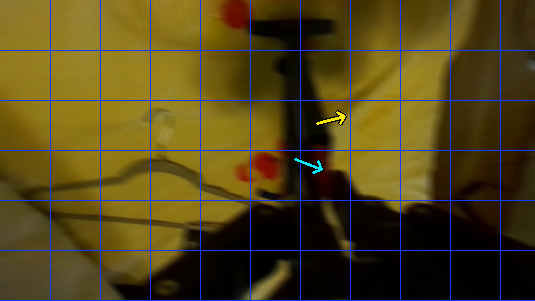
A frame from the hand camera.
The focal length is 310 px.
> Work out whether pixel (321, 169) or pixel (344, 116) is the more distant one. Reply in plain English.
Between pixel (321, 169) and pixel (344, 116), the greater distance from the camera belongs to pixel (344, 116).
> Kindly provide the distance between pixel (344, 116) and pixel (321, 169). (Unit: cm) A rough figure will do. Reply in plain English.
Taking depth into account, pixel (344, 116) and pixel (321, 169) are 24 cm apart.
